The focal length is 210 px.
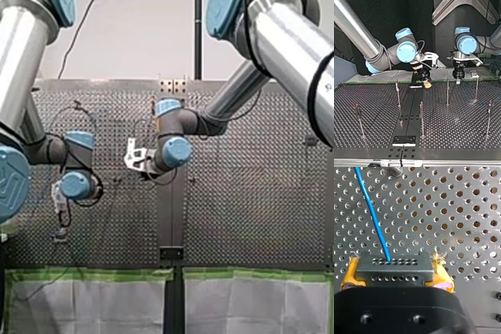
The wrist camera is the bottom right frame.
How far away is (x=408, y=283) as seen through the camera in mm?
116

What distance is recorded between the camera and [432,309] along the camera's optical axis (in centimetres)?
7.8

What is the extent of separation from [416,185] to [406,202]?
1.07 inches

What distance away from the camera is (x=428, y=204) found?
302 millimetres

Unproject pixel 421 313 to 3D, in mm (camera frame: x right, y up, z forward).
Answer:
(1, -23, 76)

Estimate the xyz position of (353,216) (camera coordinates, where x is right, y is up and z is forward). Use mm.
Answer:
(-101, 54, 327)

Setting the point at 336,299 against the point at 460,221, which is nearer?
the point at 336,299

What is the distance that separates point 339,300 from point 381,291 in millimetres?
17

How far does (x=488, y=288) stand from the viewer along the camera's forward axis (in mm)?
305

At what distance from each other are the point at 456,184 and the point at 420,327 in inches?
10.05

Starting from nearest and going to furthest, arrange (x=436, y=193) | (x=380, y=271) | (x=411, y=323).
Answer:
(x=411, y=323), (x=380, y=271), (x=436, y=193)

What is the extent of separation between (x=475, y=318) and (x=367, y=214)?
224mm

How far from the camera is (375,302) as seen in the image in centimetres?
7.9

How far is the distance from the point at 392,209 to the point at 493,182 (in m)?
0.140

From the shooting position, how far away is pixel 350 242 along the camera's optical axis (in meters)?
0.331

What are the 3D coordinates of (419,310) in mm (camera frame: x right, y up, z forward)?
(1, -22, 78)

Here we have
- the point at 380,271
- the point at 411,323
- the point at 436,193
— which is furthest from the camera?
the point at 436,193

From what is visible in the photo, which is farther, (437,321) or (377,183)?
(377,183)

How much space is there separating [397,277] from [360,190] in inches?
9.82

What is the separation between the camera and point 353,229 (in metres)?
0.329

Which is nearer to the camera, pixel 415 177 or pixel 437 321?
pixel 437 321

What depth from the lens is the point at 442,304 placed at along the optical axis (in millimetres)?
81

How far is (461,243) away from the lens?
30.4 centimetres
